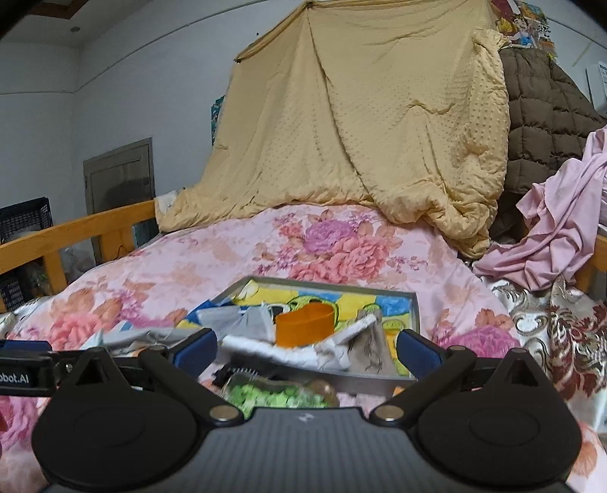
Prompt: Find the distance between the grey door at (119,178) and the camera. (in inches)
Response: The grey door at (119,178) sits about 62.2 inches away.

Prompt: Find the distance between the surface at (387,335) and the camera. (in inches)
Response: The surface at (387,335) sits about 16.5 inches away.

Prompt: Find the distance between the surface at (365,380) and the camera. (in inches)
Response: The surface at (365,380) sits about 11.4 inches away.

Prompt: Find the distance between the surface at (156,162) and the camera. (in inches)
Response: The surface at (156,162) sits about 57.0 inches away.

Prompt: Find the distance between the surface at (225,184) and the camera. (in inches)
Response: The surface at (225,184) sits about 40.0 inches away.

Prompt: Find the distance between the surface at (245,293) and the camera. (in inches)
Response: The surface at (245,293) sits about 22.0 inches away.

